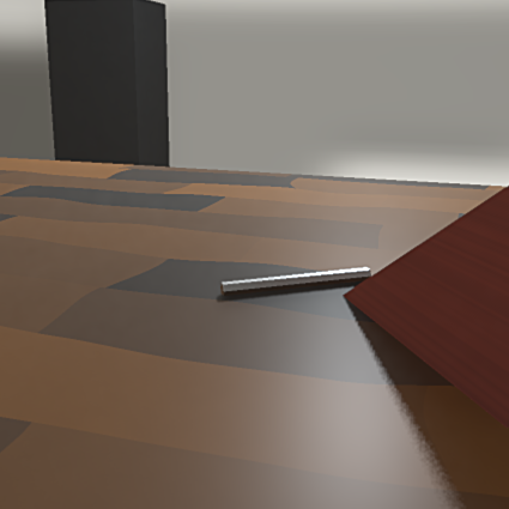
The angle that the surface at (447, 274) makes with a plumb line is 0 deg.
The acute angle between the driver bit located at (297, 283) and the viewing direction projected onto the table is 72 deg.
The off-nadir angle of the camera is 73 deg.
